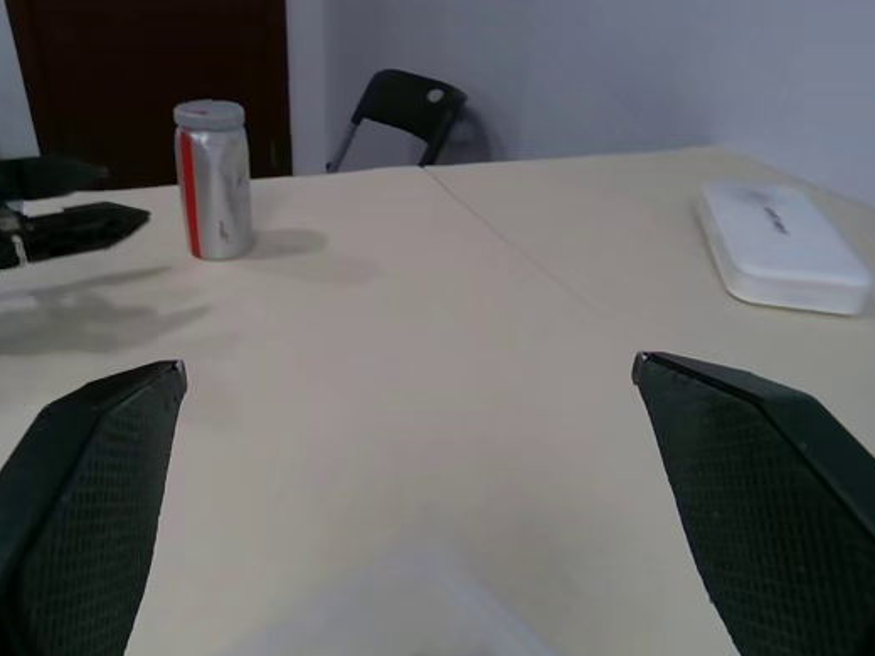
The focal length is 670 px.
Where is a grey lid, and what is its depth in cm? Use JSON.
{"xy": [202, 116], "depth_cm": 47.0}
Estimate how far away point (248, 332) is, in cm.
43.8
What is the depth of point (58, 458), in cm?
6.7
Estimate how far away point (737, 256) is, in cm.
50.2
